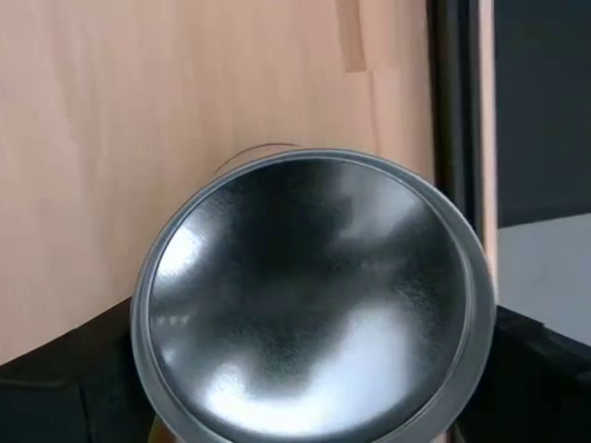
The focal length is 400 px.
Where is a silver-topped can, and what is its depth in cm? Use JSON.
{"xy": [310, 295], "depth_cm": 8.1}
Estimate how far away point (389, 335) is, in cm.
8.1
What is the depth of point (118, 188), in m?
0.190
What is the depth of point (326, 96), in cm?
20.5
